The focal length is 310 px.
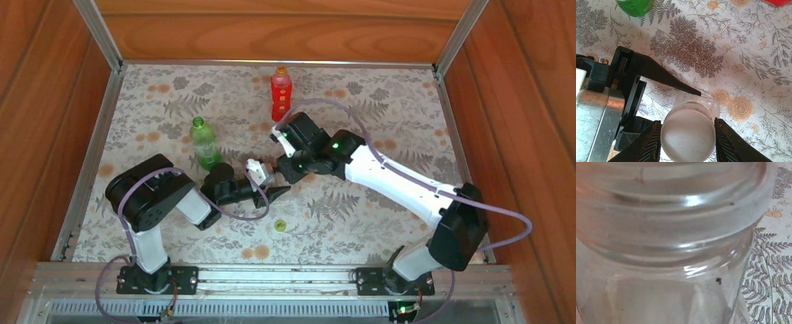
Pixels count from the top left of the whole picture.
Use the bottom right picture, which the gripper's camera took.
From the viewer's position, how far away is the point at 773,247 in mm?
283

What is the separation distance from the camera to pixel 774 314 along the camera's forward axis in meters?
0.223

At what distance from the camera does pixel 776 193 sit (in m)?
0.360

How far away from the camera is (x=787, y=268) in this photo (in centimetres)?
26.2

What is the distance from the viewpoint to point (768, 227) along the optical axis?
306mm
